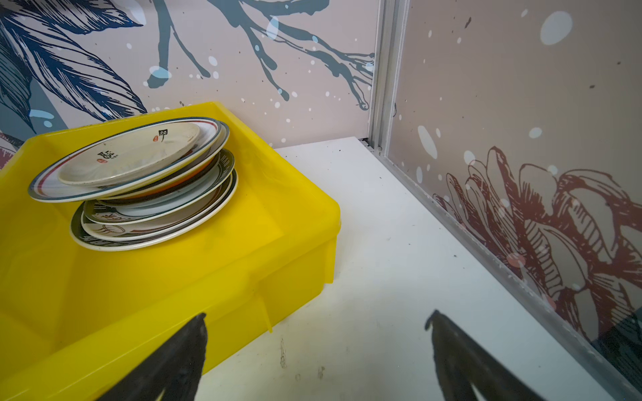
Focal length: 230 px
how far away is the top plate seen at (132,156) from the camera in this shot
Measure in m. Just the number.

0.305

Depth reading at the spot at (559,102)? Measure in m. Just the number.

0.202

Give the 3D distance separating the bin seen at (243,277) and the top plate seen at (132,156). Measure in m. Just the number.

0.290

